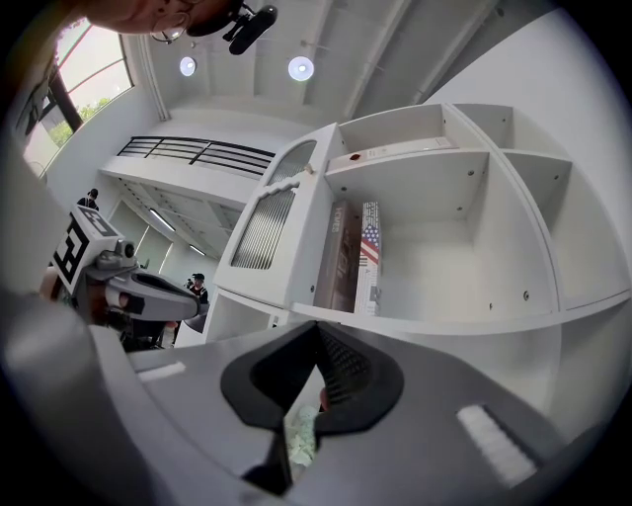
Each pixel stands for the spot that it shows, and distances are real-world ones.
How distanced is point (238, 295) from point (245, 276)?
0.172 ft

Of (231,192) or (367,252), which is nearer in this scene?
(367,252)

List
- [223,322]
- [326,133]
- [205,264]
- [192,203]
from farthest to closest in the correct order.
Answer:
[205,264]
[192,203]
[326,133]
[223,322]

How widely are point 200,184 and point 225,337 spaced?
2.51 metres

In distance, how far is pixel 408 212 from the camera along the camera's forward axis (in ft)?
1.30

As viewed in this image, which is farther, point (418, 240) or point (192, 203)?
point (192, 203)

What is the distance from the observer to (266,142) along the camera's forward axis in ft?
8.04

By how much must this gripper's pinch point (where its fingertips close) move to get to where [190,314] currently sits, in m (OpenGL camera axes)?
(-0.146, -0.024, -0.032)

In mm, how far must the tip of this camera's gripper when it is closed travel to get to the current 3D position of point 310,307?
122

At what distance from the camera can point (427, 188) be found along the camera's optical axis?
11.91 inches

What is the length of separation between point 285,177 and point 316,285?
0.35m

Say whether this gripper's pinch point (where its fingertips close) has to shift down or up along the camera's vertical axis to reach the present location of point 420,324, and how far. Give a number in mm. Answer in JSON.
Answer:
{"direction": "down", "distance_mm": 38}

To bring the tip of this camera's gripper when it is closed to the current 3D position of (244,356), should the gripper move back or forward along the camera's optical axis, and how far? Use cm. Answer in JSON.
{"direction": "back", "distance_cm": 5.3}

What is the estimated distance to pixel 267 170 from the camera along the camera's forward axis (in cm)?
54.7

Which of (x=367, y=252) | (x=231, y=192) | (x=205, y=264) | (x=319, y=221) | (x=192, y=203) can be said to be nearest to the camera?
(x=367, y=252)

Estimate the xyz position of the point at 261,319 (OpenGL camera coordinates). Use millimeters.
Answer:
(-204, -250, -495)

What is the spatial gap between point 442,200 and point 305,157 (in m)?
0.43

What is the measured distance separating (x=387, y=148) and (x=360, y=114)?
165.97 inches

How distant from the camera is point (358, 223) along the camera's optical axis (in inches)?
18.47

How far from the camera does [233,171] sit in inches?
91.50

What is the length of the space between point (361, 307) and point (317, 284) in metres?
0.10

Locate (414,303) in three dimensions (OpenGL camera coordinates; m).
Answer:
(0.256, -0.141, -0.343)

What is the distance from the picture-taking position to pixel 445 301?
0.995 feet

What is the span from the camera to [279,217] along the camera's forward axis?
1.173ft

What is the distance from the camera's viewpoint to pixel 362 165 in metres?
0.31

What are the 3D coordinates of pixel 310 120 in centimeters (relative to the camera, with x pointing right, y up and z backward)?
(-13.1, 250.2, -231.7)

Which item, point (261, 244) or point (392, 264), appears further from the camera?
point (392, 264)
